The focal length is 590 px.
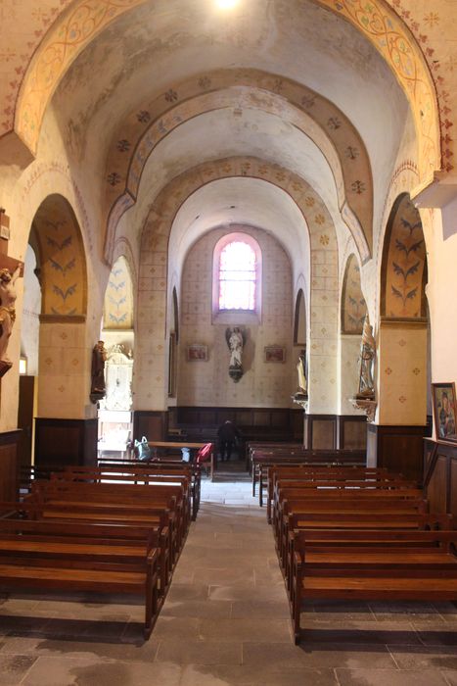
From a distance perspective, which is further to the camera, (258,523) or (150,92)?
(150,92)

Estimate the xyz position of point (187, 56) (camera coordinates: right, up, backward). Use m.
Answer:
(-0.77, 5.40, -11.15)

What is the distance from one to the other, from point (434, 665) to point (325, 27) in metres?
9.23

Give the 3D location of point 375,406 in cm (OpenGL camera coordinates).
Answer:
(280, -120, -1127)

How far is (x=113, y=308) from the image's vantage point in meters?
16.3

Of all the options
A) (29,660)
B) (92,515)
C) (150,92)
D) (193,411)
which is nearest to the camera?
(29,660)

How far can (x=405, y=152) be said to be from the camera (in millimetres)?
9625

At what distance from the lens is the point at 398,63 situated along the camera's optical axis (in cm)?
732

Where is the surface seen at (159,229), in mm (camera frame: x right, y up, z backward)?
(-1979, 3219, -16844)

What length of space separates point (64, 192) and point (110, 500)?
5145 mm

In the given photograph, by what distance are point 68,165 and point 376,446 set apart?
7416 millimetres

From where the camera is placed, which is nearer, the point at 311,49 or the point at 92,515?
the point at 92,515

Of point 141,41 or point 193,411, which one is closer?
point 141,41

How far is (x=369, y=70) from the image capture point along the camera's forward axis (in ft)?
32.8

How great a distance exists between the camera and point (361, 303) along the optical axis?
653 inches

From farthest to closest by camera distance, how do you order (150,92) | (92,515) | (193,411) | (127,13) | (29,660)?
(193,411) > (150,92) > (127,13) > (92,515) > (29,660)

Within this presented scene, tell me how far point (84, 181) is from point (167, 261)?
6.30 m

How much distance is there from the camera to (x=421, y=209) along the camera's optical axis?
7914 millimetres

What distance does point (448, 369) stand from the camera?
7.02m

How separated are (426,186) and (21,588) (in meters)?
6.08

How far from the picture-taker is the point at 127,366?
1622 cm

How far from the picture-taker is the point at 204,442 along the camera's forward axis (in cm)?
1872

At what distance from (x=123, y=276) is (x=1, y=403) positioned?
8562 millimetres
